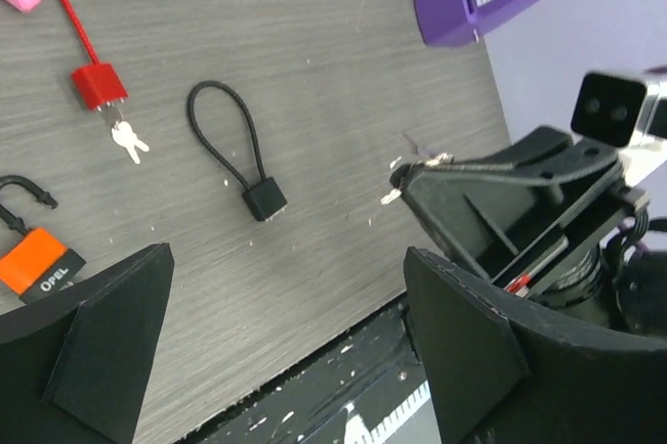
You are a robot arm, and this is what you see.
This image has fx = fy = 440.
(1) Which gripper side, right or left, should face the key @ (124,137) for a sideways push, as the camera sees it? Answer in JSON.
Solution: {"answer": "left"}
(2) Would a line sliding down from the top of the photo reach the orange padlock @ (40,265) before the key @ (124,137)? Answer in JSON.
Solution: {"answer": "no"}
(3) Turned upside down, would this picture show the key @ (124,137) on the gripper's right? Answer in JSON.
Solution: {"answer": "yes"}
